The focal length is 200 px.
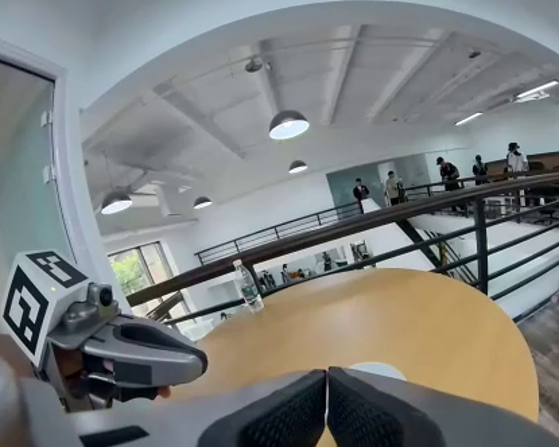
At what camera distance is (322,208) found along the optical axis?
269.40 inches

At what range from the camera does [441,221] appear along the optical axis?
173.06 inches

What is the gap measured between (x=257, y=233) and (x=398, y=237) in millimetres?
4621

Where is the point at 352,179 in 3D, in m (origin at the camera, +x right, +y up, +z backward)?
(2.384, 1.544, -6.616)

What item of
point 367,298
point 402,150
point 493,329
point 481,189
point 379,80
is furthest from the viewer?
point 402,150

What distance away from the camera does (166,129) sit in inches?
162.03

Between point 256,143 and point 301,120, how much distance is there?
13.771 ft

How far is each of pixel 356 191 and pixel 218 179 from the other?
459.4 cm

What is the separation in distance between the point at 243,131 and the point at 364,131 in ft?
12.642

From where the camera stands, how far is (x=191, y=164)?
20.014ft

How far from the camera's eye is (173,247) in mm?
6662

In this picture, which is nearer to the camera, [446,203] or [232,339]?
[232,339]

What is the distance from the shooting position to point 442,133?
591.5cm

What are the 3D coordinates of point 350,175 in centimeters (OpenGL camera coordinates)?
(232.8, 167.5, -660.6)

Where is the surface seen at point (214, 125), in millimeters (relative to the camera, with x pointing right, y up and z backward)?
(-1565, 2308, -4822)

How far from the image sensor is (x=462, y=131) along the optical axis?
18.794ft

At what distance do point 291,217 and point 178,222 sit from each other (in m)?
3.662

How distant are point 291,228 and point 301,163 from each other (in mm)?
2281

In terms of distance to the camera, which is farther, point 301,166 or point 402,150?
point 402,150

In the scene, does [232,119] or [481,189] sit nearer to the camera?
[481,189]

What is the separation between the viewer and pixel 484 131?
469.7 centimetres

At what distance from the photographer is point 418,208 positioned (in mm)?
904

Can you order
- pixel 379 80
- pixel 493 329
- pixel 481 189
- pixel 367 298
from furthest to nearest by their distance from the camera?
pixel 379 80 → pixel 481 189 → pixel 367 298 → pixel 493 329
